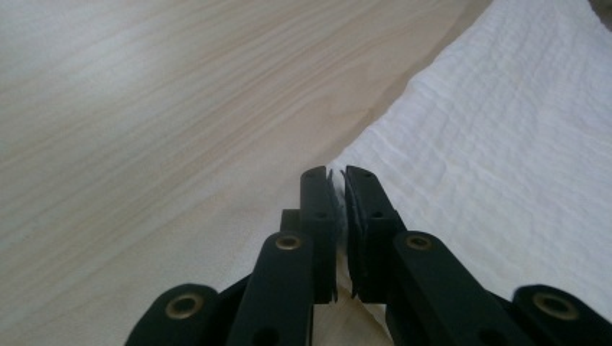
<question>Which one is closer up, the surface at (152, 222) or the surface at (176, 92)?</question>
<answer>the surface at (152, 222)</answer>
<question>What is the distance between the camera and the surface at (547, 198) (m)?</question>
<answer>about 0.139 m</answer>
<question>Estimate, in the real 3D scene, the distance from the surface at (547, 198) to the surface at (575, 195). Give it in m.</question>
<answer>about 0.018 m</answer>
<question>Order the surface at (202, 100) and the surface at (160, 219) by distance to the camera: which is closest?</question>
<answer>the surface at (160, 219)</answer>
